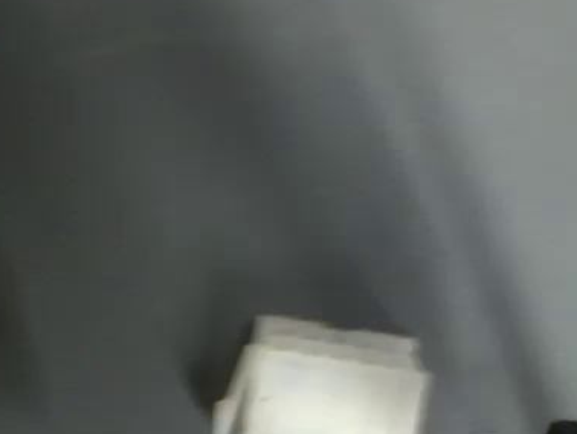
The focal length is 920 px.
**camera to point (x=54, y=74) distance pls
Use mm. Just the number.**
122

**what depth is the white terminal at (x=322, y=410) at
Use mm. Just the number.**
131

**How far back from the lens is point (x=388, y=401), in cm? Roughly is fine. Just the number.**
13

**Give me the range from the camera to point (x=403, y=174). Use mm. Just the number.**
132

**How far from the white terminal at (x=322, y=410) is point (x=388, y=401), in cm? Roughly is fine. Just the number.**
1

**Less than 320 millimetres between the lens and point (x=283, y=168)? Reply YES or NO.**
YES.

